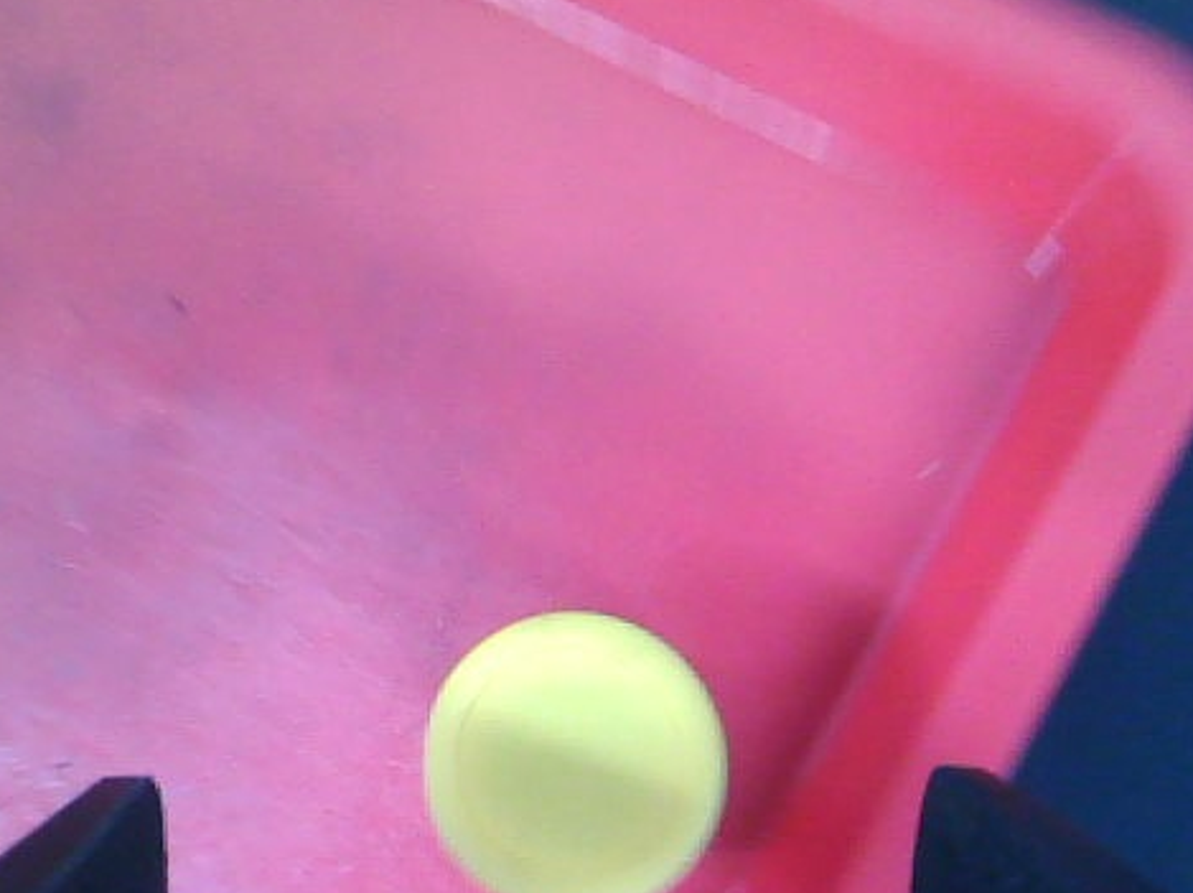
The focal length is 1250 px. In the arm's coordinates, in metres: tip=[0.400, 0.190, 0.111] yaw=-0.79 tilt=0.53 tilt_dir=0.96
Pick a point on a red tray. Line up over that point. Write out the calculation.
Red tray: at (268, 339)
Where the gripper would land: (569, 835)
Gap right in the picture ≈ -0.068 m
Gap up in the picture ≈ 0.093 m
Picture right, in the arm's axes = (cos(yaw), sin(yaw)) = (cos(-0.79), sin(-0.79)) = (0.704, -0.710)
Picture up, in the arm's axes = (-sin(yaw), cos(yaw)) = (0.710, 0.704)
Move = gap right × picture right + gap up × picture up = -0.068 × (0.704, -0.710) + 0.093 × (0.710, 0.704) = (0.018, 0.114) m
Target = tip + move = (0.400, 0.190) + (0.018, 0.114) = (0.418, 0.304) m
Length of the move = √(0.018² + 0.114²) = 0.115 m
Lined up before the move (within 0.02 m)? 0.115 ≥ 0.02, so no
